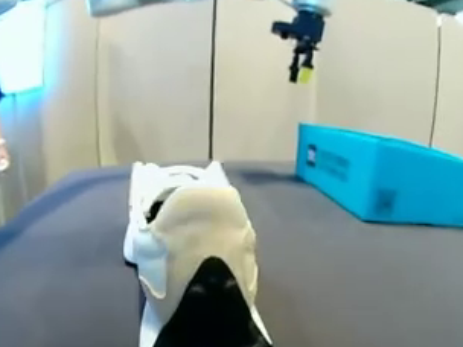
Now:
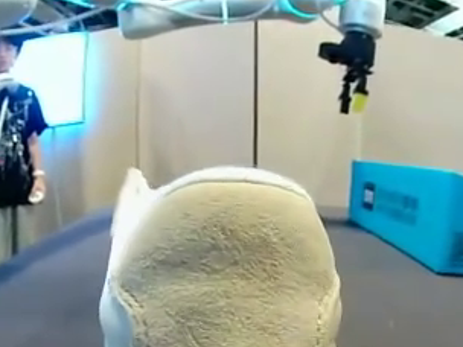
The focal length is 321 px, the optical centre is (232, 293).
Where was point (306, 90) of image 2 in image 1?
[262, 53]
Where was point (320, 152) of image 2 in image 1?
[274, 111]
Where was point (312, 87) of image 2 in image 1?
[267, 53]
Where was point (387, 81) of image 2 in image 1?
[343, 45]
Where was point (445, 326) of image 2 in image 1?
[359, 259]
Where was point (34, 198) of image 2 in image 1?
out of view
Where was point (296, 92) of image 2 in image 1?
[252, 55]
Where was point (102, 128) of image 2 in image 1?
[63, 94]
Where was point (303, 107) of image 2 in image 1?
[259, 69]
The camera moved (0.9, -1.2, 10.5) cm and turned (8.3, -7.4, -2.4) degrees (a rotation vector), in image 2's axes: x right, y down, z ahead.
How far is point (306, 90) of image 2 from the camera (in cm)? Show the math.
Match in image 1: (262, 53)
Lens distortion: too large to triangulate
Depth ≈ 143.1 cm
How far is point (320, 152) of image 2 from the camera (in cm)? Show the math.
Match in image 1: (274, 111)
Lens distortion: too large to triangulate
Depth ≈ 159.7 cm
